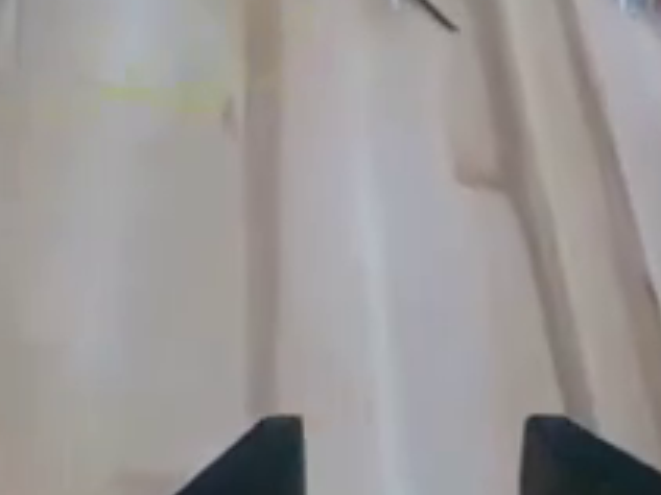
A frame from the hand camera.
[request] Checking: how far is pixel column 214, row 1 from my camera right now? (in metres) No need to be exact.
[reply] Approx. 0.41 metres.
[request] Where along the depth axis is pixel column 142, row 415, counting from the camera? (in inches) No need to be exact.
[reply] Approx. 12 inches.
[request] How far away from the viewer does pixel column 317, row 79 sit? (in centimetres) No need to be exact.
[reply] Approx. 40 centimetres.
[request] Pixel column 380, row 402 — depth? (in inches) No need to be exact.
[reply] Approx. 13 inches.
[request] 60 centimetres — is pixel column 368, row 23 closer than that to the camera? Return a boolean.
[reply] True
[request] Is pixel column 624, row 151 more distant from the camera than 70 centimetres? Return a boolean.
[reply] False
